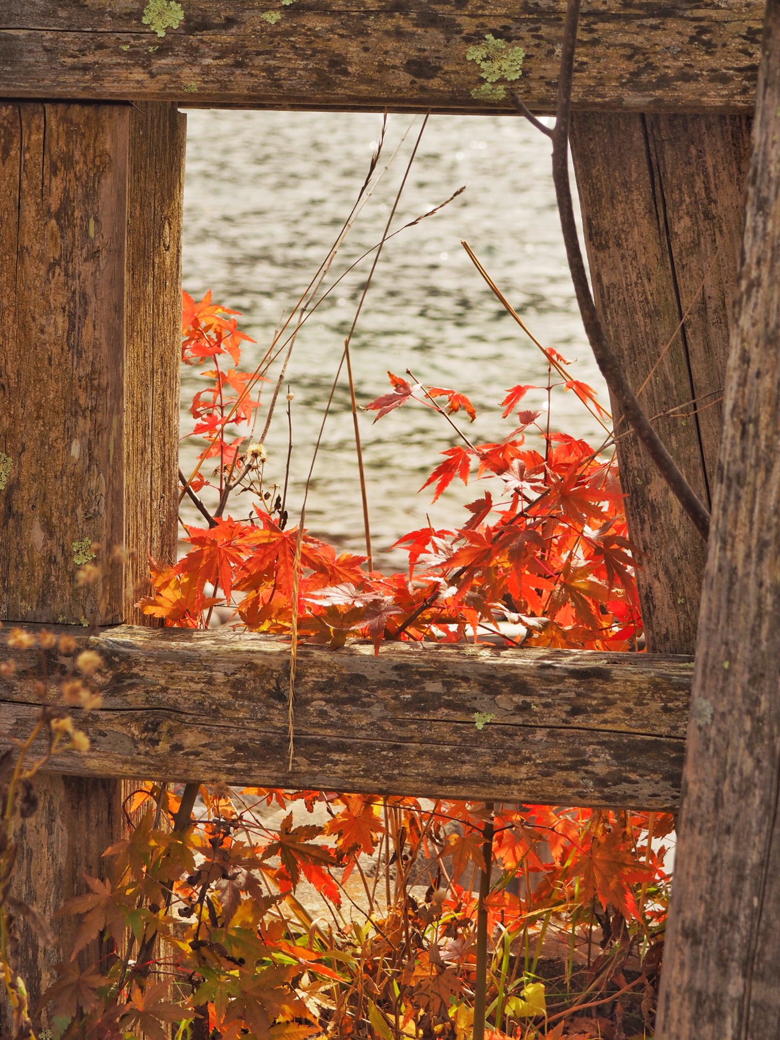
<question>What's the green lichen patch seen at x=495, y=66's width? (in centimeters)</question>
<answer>4.4 cm.</answer>
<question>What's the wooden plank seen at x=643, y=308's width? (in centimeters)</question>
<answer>10.4 cm.</answer>
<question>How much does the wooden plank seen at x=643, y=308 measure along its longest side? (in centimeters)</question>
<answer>42.7 cm.</answer>
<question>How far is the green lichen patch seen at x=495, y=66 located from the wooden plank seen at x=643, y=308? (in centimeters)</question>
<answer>22.2 cm.</answer>
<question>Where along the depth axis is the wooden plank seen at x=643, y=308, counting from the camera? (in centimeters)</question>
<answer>120.3 cm.</answer>
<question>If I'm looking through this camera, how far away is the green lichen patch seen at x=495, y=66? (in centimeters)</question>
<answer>115.0 cm.</answer>
